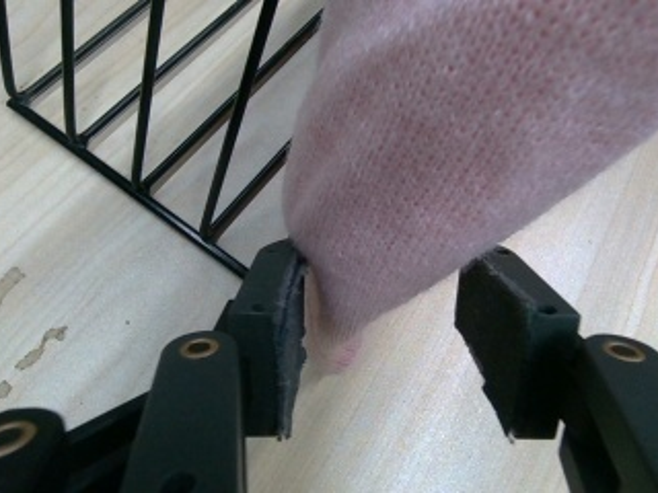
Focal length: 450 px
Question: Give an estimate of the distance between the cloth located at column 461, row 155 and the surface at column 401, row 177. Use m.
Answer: Approx. 0.009 metres.

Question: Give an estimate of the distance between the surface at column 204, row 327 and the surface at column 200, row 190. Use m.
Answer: Approx. 0.055 metres.

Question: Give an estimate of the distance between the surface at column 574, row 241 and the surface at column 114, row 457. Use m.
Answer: Approx. 0.194 metres.

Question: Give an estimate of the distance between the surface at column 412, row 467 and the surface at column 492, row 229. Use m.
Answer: Approx. 0.123 metres.

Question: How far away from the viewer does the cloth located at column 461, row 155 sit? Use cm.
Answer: Approx. 5.7 centimetres.

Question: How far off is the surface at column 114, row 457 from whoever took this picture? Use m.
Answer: Approx. 0.064 metres.

